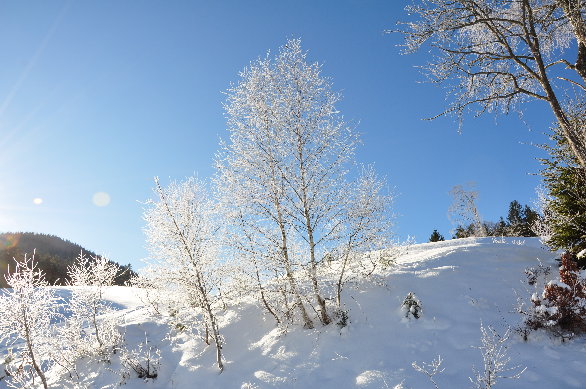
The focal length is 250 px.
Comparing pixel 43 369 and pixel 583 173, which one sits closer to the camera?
pixel 583 173

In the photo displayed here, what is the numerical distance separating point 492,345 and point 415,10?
7.78 meters

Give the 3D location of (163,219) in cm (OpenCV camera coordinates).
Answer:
(-329, 63, 641)

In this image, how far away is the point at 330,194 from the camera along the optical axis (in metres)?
5.94

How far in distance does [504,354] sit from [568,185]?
524 centimetres

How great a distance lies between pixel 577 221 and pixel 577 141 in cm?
192

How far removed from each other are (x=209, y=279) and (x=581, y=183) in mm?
9538

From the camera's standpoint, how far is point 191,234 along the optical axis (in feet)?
21.4

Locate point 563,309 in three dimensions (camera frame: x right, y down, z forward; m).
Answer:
(4.68, 1.98, 4.37)

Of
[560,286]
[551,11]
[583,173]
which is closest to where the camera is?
[560,286]

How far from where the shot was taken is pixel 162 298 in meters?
8.46

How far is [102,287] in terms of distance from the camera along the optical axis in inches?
333

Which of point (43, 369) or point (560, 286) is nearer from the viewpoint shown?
point (560, 286)

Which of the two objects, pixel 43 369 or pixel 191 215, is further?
pixel 43 369

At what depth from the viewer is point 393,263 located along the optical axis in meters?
8.13

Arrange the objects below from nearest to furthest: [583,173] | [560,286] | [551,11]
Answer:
[560,286] < [583,173] < [551,11]

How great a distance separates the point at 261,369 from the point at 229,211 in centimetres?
353

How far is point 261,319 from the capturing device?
7180 millimetres

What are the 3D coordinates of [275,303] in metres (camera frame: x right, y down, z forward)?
(-0.46, 2.83, 6.56)

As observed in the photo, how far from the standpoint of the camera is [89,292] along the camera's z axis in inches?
319

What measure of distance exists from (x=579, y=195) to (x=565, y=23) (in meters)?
4.85

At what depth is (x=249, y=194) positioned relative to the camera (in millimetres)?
5977

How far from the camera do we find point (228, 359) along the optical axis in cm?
607
